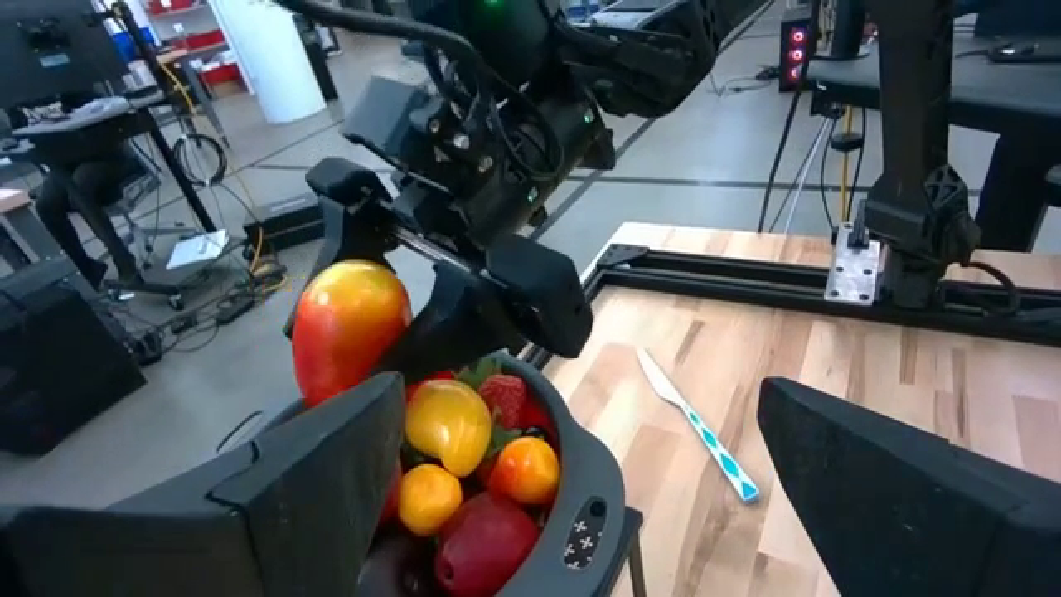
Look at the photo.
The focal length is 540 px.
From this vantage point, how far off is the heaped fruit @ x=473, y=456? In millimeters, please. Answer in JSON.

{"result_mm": 257}

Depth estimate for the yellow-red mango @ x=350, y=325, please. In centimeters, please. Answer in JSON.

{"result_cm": 24.3}

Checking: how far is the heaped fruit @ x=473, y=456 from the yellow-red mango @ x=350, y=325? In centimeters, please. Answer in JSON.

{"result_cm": 8.4}

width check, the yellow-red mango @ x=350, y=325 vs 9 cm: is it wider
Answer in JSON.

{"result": false}

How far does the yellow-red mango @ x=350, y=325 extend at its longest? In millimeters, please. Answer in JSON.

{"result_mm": 69}

